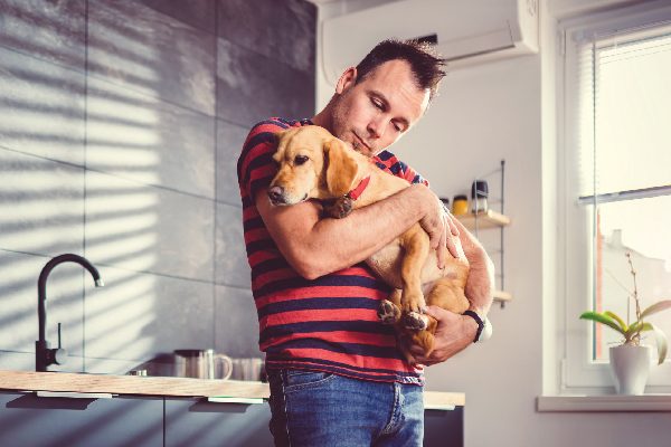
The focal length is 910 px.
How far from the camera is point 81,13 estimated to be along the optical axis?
317 cm

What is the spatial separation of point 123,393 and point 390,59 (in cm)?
122

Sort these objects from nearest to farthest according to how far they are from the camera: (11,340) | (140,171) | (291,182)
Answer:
1. (291,182)
2. (11,340)
3. (140,171)

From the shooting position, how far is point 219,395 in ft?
8.37

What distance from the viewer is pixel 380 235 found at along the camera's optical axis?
131cm

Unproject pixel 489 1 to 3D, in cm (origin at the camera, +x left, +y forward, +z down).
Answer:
(-61, 363, -88)

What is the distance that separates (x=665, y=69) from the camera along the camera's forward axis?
353cm

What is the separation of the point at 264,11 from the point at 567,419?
213 centimetres

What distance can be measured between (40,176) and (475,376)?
1.85 metres

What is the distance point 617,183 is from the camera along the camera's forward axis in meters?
3.58

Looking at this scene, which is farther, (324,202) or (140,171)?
(140,171)

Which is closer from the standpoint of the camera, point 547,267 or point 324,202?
point 324,202

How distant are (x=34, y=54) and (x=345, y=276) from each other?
2017mm

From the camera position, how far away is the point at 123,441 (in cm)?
228

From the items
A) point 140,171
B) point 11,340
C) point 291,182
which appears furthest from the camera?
point 140,171

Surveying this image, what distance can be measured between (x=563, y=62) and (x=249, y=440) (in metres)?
2.10

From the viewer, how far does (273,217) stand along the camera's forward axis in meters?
1.30

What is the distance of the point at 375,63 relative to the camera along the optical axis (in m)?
1.56

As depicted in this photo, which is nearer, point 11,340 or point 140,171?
point 11,340

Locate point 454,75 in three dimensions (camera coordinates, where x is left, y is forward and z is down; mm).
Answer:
(-512, 3922, -637)

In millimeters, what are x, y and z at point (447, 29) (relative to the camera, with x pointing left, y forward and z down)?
(-463, 3760, -800)

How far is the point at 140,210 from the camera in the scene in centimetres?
331

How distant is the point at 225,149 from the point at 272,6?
2.47 feet
